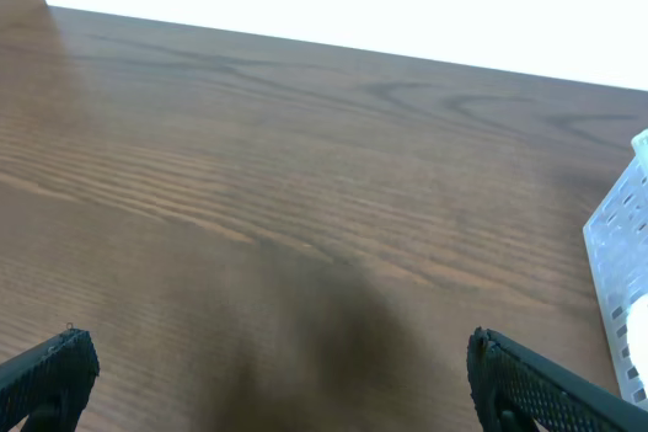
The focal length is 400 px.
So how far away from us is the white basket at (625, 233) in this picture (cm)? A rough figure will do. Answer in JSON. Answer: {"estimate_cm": 27}
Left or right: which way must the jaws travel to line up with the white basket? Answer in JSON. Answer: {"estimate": "right"}
